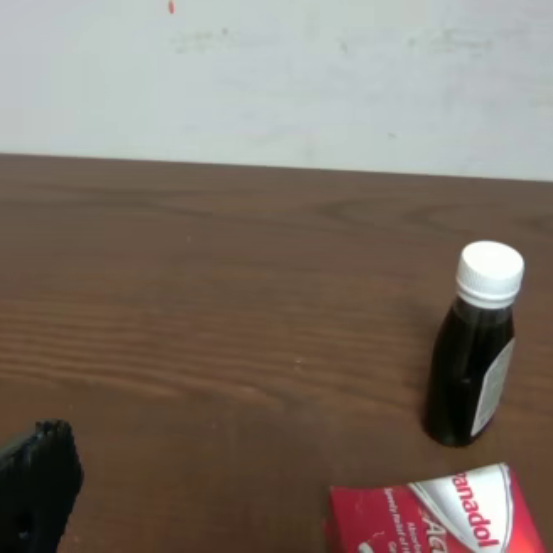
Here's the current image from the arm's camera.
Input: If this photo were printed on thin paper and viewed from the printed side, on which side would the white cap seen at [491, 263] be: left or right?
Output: right
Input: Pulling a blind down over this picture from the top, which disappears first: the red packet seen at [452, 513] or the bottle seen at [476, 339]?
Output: the bottle
